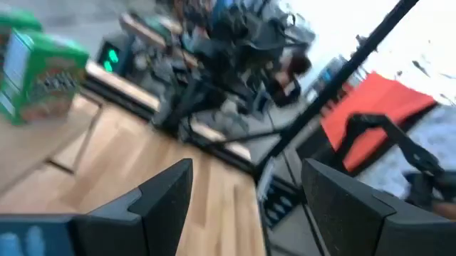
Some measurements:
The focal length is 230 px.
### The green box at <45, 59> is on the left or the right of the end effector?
left

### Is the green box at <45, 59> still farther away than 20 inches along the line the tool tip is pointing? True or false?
false

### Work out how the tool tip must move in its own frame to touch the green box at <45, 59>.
left: 9.2 inches / up: 1.6 inches / forward: 7.6 inches

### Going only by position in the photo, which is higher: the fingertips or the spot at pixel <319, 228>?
the fingertips

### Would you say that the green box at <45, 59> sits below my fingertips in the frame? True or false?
false

